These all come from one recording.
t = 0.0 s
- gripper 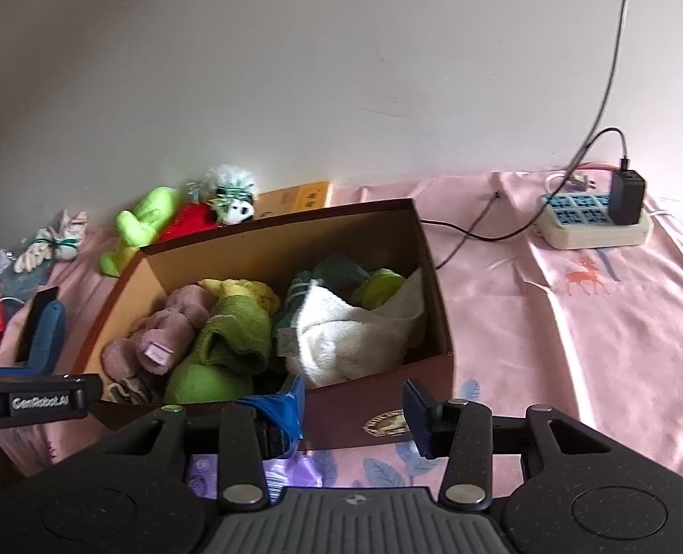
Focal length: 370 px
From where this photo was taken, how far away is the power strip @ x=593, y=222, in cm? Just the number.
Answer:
40.9
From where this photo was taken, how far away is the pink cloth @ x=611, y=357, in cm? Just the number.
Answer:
29.9
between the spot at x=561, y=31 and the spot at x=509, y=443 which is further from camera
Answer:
spot at x=561, y=31
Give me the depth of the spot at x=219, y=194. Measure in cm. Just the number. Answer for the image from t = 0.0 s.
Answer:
58.2
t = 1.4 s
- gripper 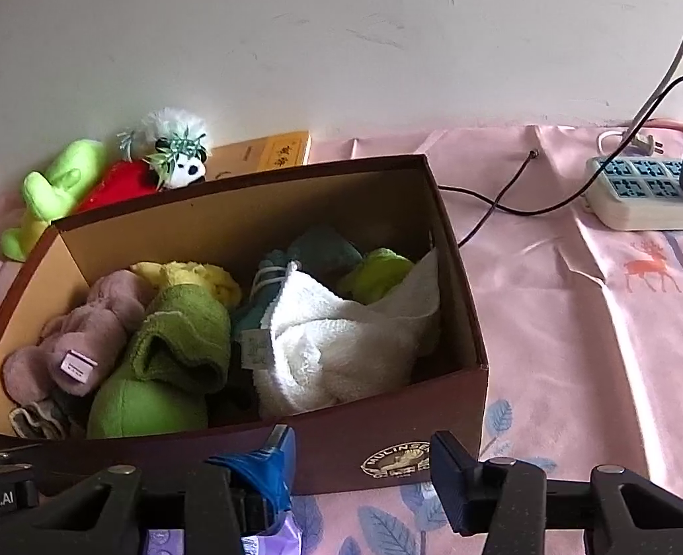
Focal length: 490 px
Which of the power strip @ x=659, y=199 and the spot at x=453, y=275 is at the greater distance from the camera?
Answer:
power strip @ x=659, y=199
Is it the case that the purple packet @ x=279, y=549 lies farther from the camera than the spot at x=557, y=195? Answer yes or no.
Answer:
No
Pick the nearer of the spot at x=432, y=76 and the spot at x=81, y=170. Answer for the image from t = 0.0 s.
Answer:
spot at x=432, y=76
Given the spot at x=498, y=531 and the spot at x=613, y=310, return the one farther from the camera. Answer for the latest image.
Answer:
spot at x=613, y=310
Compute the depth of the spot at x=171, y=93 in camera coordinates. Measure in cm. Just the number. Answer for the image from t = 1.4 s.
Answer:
58.6
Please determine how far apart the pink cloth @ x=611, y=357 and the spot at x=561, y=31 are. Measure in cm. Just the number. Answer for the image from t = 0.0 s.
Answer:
50.0
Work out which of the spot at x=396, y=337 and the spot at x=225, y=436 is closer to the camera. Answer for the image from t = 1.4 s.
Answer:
spot at x=225, y=436
